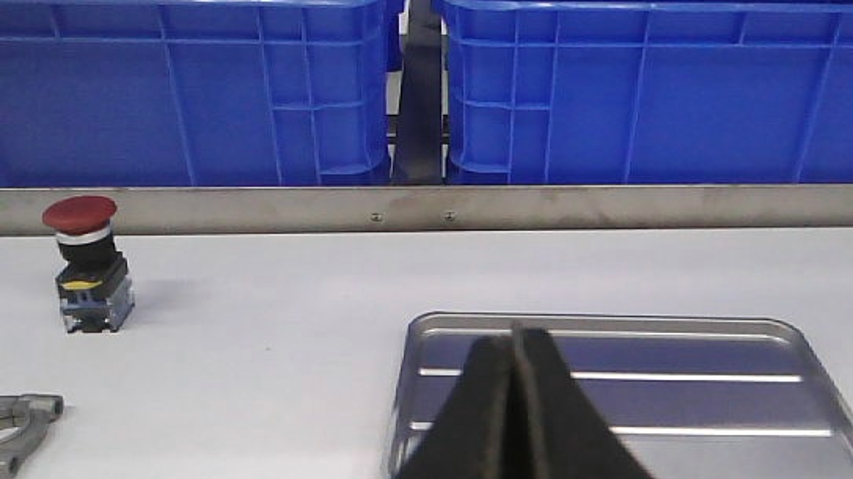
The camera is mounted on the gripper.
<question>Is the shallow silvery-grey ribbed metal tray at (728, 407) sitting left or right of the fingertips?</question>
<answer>Right.</answer>
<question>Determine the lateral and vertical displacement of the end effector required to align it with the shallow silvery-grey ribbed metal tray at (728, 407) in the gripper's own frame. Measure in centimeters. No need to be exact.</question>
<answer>12 cm right, then 19 cm down.</answer>
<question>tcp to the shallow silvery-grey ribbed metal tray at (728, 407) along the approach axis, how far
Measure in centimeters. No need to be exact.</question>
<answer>25 cm.</answer>
